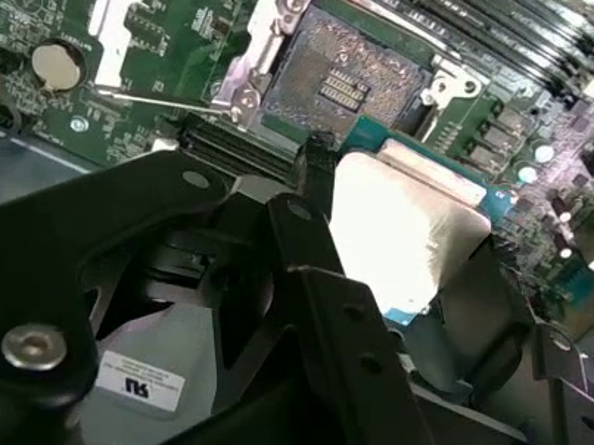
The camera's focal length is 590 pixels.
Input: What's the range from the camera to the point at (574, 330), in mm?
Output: Around 288 millimeters.
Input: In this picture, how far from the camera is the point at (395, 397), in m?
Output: Its depth is about 0.072 meters.
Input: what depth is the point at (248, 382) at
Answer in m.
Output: 0.093 meters.
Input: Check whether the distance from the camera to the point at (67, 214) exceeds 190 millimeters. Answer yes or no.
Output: no
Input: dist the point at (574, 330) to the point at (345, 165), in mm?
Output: approx 212 millimeters
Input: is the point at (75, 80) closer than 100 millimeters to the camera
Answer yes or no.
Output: no
